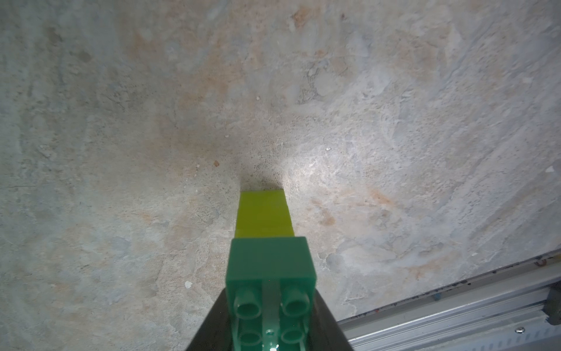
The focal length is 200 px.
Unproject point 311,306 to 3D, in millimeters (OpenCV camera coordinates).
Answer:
(14, 42, 72)

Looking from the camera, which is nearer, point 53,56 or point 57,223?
point 53,56

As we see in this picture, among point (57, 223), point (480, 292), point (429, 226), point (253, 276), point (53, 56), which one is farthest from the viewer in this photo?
point (480, 292)

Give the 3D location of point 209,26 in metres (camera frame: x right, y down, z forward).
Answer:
(-0.030, -0.069, 0.092)

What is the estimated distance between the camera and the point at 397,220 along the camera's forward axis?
158 mm

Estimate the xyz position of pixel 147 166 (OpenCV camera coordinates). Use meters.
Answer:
(-0.078, -0.010, 0.121)

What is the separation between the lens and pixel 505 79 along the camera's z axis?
0.113 metres

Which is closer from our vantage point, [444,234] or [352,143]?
[352,143]

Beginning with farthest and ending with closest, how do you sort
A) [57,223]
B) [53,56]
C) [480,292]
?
[480,292] > [57,223] > [53,56]

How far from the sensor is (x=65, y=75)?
0.096 metres

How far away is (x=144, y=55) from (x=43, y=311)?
0.234 metres

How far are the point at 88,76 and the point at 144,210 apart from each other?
0.078 metres

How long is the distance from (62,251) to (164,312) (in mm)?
97

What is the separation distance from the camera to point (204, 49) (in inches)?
3.77

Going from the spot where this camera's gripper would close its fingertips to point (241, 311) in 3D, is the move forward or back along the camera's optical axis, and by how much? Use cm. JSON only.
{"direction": "back", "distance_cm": 2.9}

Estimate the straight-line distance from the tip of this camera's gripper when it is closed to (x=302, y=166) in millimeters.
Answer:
74

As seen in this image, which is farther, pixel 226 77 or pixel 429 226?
pixel 429 226

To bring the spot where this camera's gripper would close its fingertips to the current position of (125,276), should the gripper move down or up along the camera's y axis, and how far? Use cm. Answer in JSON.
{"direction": "down", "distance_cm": 2.2}

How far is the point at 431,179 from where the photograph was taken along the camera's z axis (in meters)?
0.142

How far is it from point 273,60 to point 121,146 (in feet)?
0.320

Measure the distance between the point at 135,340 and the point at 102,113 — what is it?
0.221 m

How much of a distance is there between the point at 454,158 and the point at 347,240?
9.2cm

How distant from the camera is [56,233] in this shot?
0.139 metres

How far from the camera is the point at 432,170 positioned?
13.9 centimetres

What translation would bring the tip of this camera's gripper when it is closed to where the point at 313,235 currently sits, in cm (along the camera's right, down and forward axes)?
(3.3, -1.2, 6.4)

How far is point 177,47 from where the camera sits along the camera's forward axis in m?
0.095

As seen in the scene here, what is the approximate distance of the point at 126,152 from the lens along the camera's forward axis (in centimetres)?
11.6
